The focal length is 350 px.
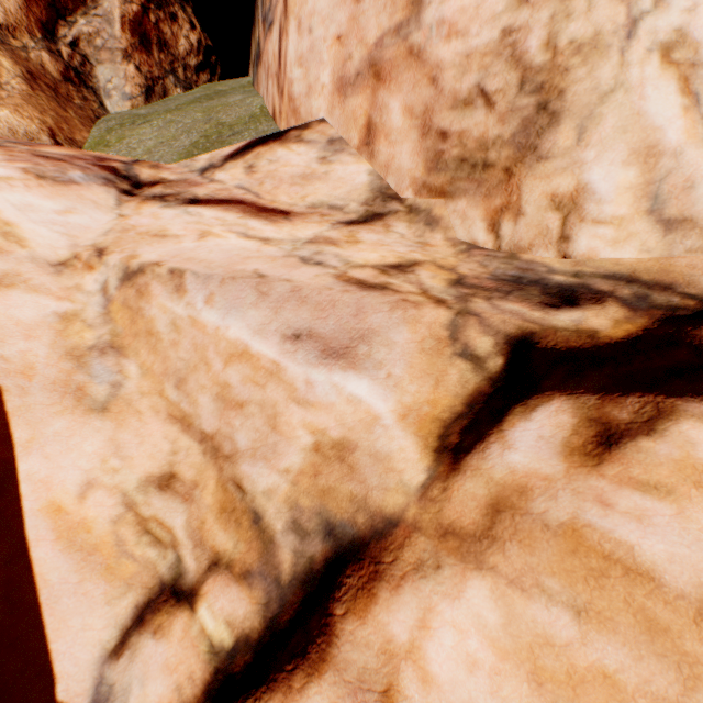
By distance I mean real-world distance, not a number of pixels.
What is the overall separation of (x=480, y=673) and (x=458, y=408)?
1.53m

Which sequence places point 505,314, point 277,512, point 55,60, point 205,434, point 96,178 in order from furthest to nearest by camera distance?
point 55,60 > point 96,178 > point 205,434 > point 505,314 > point 277,512

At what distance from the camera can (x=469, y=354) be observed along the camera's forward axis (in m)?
2.85

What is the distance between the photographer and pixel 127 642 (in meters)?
2.53

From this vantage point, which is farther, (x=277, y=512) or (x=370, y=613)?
(x=277, y=512)

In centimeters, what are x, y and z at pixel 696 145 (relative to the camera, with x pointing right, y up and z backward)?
(279, 167, -284)

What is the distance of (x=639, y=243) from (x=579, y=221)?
533 mm

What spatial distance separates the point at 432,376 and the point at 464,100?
3184 millimetres

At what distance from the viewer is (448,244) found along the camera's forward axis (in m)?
4.14

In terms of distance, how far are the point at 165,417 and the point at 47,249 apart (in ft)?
8.74

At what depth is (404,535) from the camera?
213 centimetres

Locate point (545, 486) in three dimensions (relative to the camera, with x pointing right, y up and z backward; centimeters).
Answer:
(110, -77, -200)

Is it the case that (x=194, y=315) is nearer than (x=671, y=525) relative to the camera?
No

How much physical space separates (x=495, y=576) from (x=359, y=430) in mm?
1384

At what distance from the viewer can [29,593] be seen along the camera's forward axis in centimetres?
263

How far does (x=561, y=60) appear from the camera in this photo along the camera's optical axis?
3170mm

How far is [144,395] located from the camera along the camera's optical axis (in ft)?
11.6

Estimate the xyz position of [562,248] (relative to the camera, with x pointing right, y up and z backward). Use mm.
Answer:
(2047, 994, -3402)

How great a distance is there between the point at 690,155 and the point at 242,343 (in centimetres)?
413

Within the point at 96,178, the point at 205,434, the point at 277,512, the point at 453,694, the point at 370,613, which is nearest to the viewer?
the point at 453,694

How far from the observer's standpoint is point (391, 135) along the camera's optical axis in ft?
16.0

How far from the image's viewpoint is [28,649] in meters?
2.48

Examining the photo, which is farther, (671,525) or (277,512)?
(277,512)
